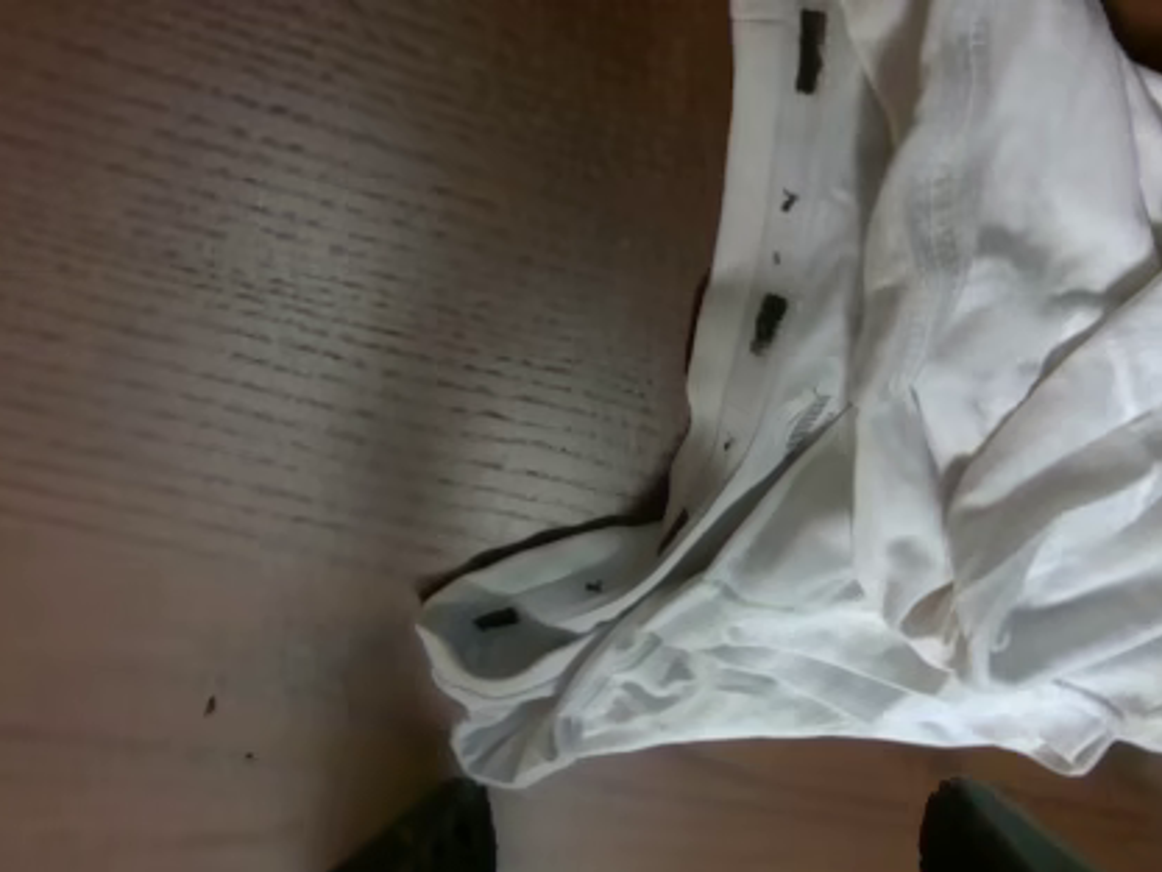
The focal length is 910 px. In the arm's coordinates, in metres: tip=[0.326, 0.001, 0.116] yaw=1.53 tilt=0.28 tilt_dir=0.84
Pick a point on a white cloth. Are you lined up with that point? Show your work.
White cloth: pixel (1129, 330)
Where the gripper would land: (581, 315)
Gap right in the image ≈ 0.120 m
Gap up in the image ≈ -0.004 m
Image right, in the arm's axes = (cos(yaw), sin(yaw)) = (cos(1.53), sin(1.53)) = (0.041, 0.999)
Image up, in the arm's axes = (-sin(yaw), cos(yaw)) = (-0.999, 0.041)
Move = gap right × image right + gap up × image up = 0.120 × (0.041, 0.999) + (-0.004) × (-0.999, 0.041) = (0.009, 0.120) m
New position = tip + move = (0.326, 0.001) + (0.009, 0.120) = (0.335, 0.121) m
Distance to move = √(0.009² + 0.120²) = 0.120 m
Lined up (within 0.02 m)? 0.120 ≥ 0.02, so no
